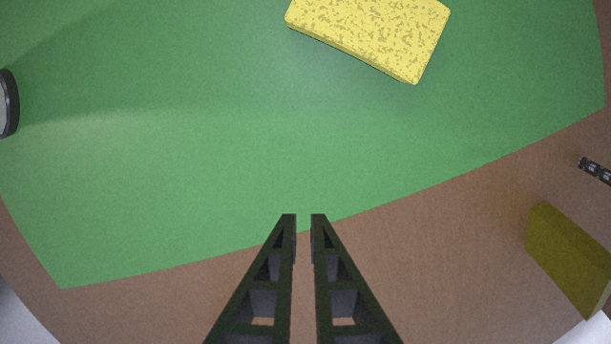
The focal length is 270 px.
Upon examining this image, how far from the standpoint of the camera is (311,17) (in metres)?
0.145

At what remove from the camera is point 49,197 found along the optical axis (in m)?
0.231

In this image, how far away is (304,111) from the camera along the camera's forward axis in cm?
20.1

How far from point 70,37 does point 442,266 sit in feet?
5.826

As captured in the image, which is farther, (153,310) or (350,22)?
(153,310)

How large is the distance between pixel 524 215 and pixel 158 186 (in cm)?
188.5

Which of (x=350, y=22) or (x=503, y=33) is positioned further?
(x=503, y=33)

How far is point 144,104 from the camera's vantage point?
0.196 metres

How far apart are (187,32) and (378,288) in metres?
1.601

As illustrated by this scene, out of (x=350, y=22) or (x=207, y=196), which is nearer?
(x=350, y=22)

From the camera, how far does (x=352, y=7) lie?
14.3cm

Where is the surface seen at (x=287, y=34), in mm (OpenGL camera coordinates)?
(-13, 100, -179)

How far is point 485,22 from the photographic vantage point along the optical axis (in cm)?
16.9

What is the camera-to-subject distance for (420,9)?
0.141 meters

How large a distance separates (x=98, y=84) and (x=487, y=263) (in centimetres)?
199.0

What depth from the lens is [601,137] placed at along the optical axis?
3.576 ft

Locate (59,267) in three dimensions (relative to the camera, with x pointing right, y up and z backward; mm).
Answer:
(-384, -148, -278)
